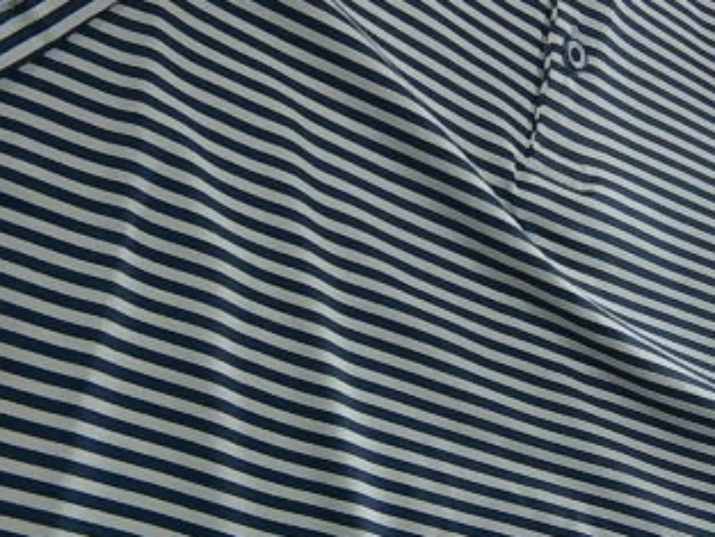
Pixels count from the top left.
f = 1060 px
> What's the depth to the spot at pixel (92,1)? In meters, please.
Somewhere near 0.276 meters.
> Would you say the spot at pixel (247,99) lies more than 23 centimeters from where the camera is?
yes
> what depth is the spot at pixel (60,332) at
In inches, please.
It's about 10.2 inches away.
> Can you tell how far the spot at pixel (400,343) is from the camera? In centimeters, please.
Somewhere near 30.6 centimeters.
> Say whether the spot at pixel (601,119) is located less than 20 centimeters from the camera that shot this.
no
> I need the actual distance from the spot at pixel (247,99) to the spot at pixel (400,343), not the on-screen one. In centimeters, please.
~8.1 centimeters
